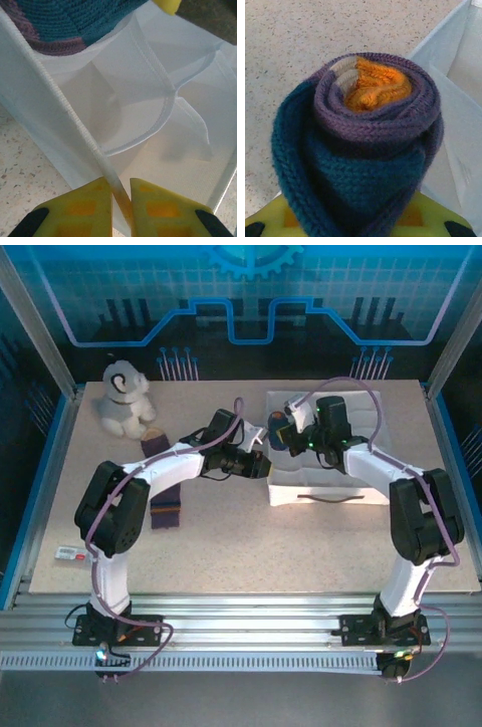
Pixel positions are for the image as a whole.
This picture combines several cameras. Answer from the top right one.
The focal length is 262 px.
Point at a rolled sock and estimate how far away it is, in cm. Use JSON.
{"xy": [362, 133], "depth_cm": 5.9}
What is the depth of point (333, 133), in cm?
6.2
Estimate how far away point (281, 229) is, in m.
0.060
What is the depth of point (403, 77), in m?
0.076
